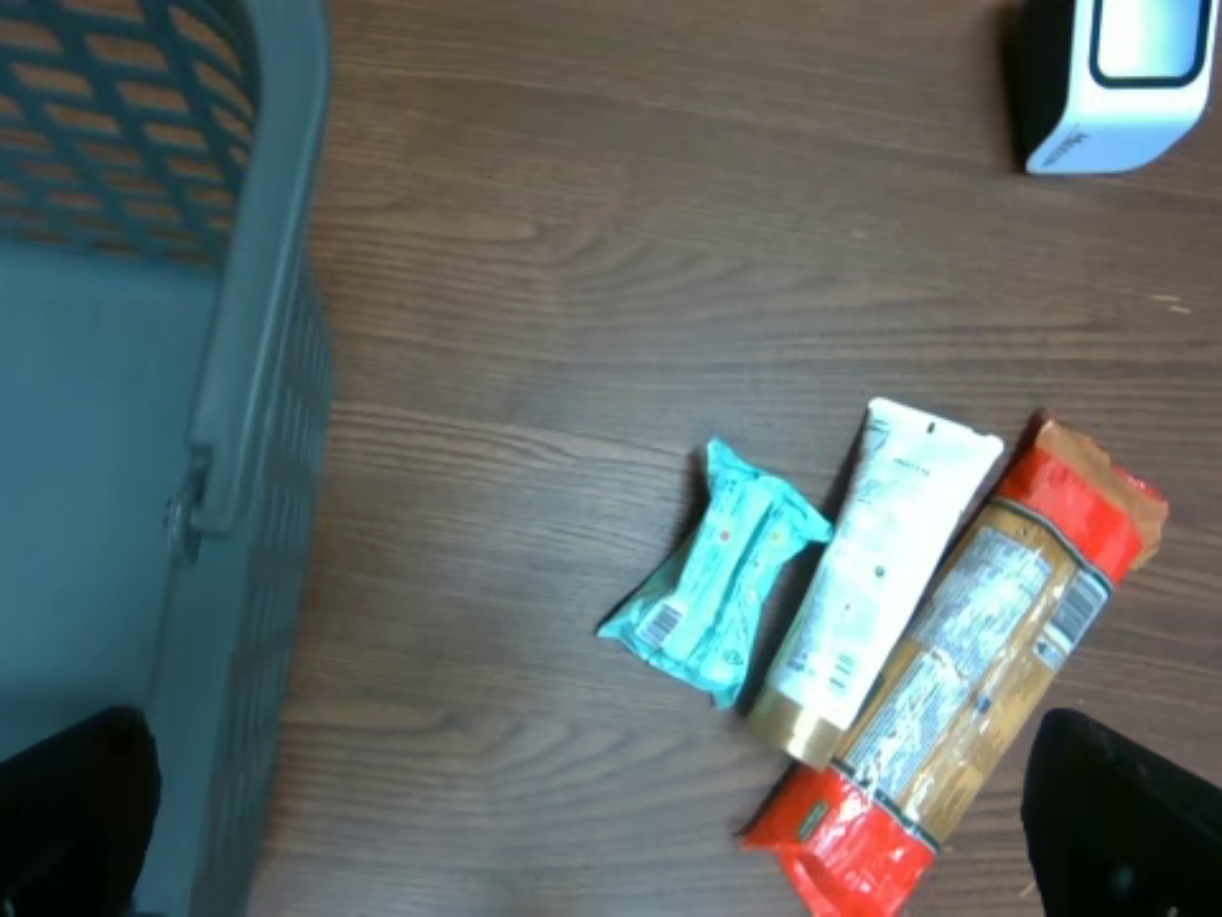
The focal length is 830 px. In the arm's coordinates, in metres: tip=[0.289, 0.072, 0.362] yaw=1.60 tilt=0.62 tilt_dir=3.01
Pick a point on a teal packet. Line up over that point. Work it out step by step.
Teal packet: at (686, 622)
Where the gripper would land: (498, 621)
Error right in the image ≈ 0.098 m
Error up in the image ≈ 0.001 m
Image right, in the arm's axes = (cos(yaw), sin(yaw)) = (cos(1.60), sin(1.60)) = (-0.029, 1.000)
Image up, in the arm's axes = (-sin(yaw), cos(yaw)) = (-1.000, -0.029)
Move = error right × image right + error up × image up = 0.098 × (-0.029, 1.000) + 0.001 × (-1.000, -0.029) = (-0.004, 0.098) m
New position = tip + move = (0.289, 0.072) + (-0.004, 0.098) = (0.285, 0.170) m
Length of the move = √((-0.004)² + 0.098²) = 0.098 m
Lined up already (within 0.02 m)? 0.098 ≥ 0.02, so no
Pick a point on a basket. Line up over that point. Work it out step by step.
Basket: at (47, 383)
Where the gripper would land: (498, 621)
Error right in the image ≈ -0.244 m
Error up in the image ≈ 0.122 m
Image right, in the arm's axes = (cos(yaw), sin(yaw)) = (cos(1.60), sin(1.60)) = (-0.029, 1.000)
Image up, in the arm's axes = (-sin(yaw), cos(yaw)) = (-1.000, -0.029)
Move = error right × image right + error up × image up = -0.244 × (-0.029, 1.000) + 0.122 × (-1.000, -0.029) = (-0.115, -0.248) m
New position = tip + move = (0.289, 0.072) + (-0.115, -0.248) = (0.174, -0.176) m
Length of the move = √((-0.115)² + (-0.248)²) = 0.273 m
Lined up already (within 0.02 m)? 0.273 ≥ 0.02, so no
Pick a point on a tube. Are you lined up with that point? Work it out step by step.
Tube: at (927, 457)
Where the gripper would land: (498, 621)
Error right in the image ≈ 0.238 m
Error up in the image ≈ 0.094 m
Image right, in the arm's axes = (cos(yaw), sin(yaw)) = (cos(1.60), sin(1.60)) = (-0.029, 1.000)
Image up, in the arm's axes = (-sin(yaw), cos(yaw)) = (-1.000, -0.029)
Move = error right × image right + error up × image up = 0.238 × (-0.029, 1.000) + 0.094 × (-1.000, -0.029) = (-0.101, 0.235) m
New position = tip + move = (0.289, 0.072) + (-0.101, 0.235) = (0.188, 0.307) m
Length of the move = √((-0.101)² + 0.235²) = 0.256 m
Lined up (within 0.02 m)? 0.256 ≥ 0.02, so no
